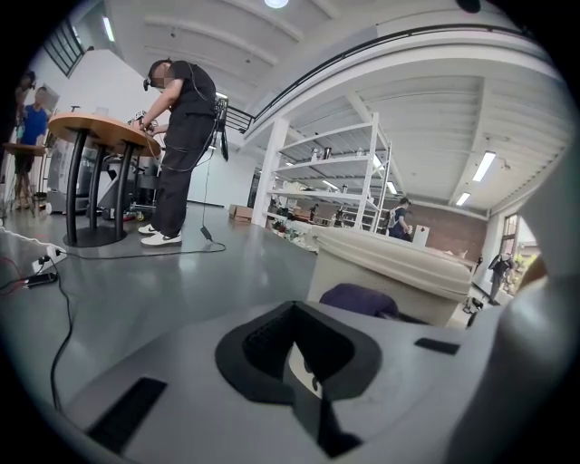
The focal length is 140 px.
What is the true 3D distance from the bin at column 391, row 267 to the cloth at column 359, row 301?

0.07 m.

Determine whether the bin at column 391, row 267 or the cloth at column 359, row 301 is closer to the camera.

The cloth.

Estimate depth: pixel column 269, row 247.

1.46 m.

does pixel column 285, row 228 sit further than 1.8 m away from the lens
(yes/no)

Yes.

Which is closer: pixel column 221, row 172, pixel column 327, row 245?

Pixel column 327, row 245.

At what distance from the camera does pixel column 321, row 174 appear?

2.16 m.

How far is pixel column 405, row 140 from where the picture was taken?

2.14 m.

